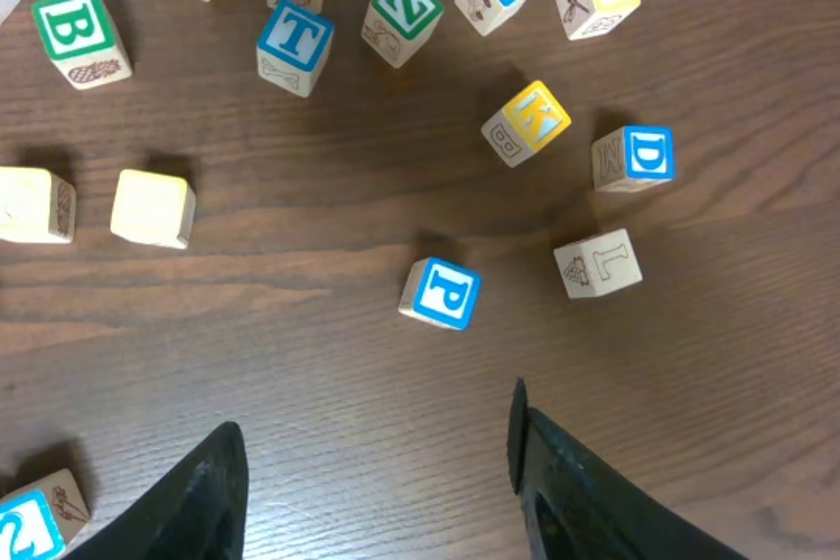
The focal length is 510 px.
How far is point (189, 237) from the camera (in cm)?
25.9
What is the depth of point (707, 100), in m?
0.326
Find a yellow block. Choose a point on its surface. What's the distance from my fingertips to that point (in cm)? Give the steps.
Where the fingertips would meet: pixel (367, 463), depth ≈ 9.5 cm
Yellow block: pixel (537, 115), depth ≈ 26.9 cm
Forward = object depth - fingertip depth = 26.9 - 9.5 = 17.4 cm
Right of the fingertips ≈ 9.1 cm
Down from the fingertips ≈ -12.1 cm
Total distance = √(forward² + right² + down²) = √(17.4² + 9.1² + (-12.1)²) = 23.1 cm
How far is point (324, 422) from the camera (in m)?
0.267
